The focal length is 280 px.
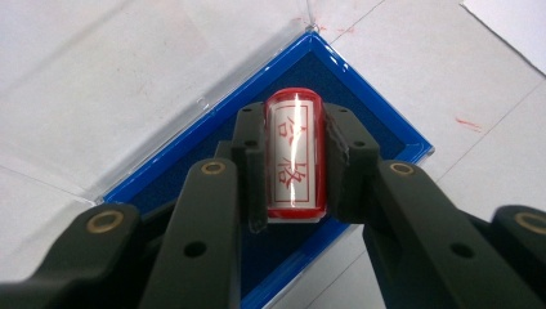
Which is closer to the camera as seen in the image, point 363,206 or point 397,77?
point 363,206

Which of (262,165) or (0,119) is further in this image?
(0,119)

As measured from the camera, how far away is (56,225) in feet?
0.461

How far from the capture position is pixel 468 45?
6.07 inches

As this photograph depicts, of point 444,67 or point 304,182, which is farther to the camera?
point 444,67

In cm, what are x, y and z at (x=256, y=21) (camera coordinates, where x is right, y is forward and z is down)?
(-0.9, 16.0, -7.7)

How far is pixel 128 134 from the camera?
0.149m

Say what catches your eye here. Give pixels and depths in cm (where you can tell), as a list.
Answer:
- red cylindrical stamp (294,155): 10.1 cm
- clear plastic lid (128,77)

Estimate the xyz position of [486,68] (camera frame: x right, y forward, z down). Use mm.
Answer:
(116, 151, -47)

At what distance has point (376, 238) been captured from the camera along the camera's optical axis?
8.0 cm

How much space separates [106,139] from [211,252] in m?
0.126

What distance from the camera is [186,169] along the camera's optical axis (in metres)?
0.131

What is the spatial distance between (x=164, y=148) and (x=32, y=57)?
0.347 ft

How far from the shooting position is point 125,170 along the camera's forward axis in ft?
0.477

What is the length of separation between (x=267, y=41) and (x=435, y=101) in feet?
0.320

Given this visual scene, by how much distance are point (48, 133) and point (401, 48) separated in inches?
7.83

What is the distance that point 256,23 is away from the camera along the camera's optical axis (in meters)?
0.160

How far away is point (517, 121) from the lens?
145 mm
